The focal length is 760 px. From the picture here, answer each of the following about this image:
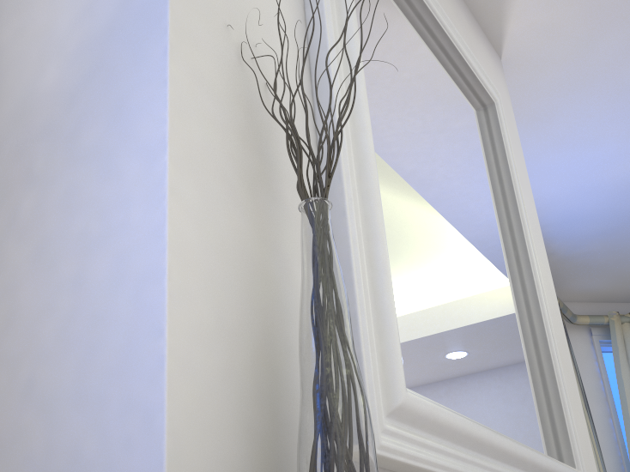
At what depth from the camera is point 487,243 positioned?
1.34 metres

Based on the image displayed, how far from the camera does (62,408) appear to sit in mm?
565

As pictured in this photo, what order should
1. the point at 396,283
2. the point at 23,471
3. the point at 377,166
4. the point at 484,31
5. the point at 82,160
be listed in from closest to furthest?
the point at 23,471
the point at 82,160
the point at 396,283
the point at 377,166
the point at 484,31

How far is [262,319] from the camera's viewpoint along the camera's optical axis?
650 millimetres

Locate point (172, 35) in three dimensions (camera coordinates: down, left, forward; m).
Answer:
(-0.18, 0.13, 0.67)

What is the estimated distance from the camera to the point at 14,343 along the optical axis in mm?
626

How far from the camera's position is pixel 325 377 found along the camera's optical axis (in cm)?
58

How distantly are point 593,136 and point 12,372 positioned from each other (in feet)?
7.27

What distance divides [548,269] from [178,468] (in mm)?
1433

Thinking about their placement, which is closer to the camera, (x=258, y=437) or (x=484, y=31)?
(x=258, y=437)

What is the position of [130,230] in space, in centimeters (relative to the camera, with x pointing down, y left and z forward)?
(0, 15, 60)

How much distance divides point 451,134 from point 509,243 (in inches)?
10.7

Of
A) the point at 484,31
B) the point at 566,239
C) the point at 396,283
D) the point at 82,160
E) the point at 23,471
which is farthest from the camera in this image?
the point at 566,239

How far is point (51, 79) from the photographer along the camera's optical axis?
0.74 metres

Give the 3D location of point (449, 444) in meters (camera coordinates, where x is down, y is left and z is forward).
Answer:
(0.24, -0.15, 0.87)

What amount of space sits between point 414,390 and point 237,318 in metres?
0.32

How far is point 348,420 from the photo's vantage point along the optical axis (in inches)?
22.0

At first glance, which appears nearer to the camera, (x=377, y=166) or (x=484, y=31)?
(x=377, y=166)

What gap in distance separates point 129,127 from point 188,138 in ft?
0.18

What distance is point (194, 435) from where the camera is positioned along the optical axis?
526mm

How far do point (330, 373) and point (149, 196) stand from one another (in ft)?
0.65

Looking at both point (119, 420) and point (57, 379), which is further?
point (57, 379)

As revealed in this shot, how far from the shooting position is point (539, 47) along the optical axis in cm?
207
